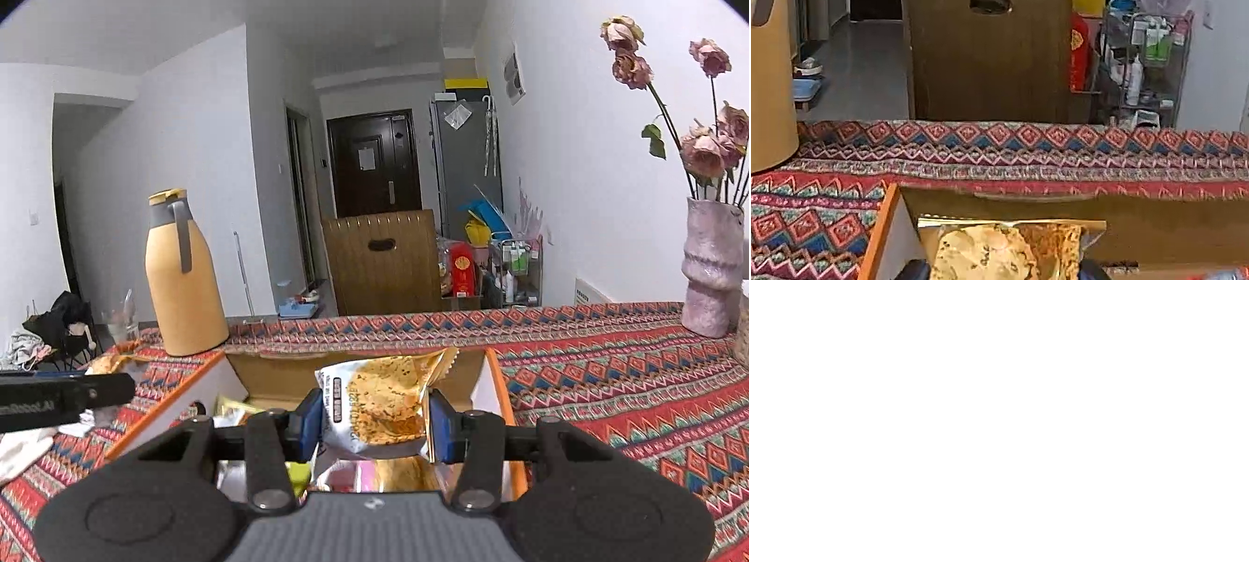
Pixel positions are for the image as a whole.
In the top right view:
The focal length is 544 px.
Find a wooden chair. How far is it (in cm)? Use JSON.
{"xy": [987, 39], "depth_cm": 115.7}
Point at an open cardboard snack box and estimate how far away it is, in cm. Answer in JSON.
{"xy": [1157, 222], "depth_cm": 40.3}
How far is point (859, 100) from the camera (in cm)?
284.7
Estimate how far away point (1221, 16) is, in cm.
176.4
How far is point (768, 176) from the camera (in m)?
0.52
